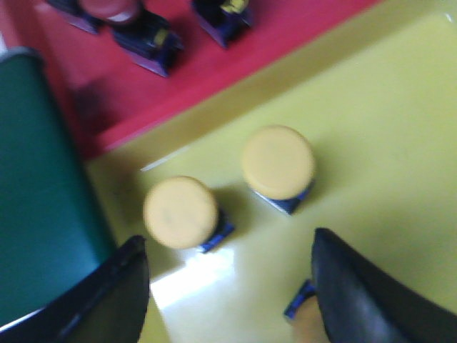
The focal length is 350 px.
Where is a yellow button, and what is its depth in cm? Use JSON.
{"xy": [180, 210], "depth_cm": 18.2}
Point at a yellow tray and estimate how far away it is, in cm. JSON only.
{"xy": [368, 92], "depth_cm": 25.8}
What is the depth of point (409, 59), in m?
0.258
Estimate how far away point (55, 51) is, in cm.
30.5
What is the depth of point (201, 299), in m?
0.243
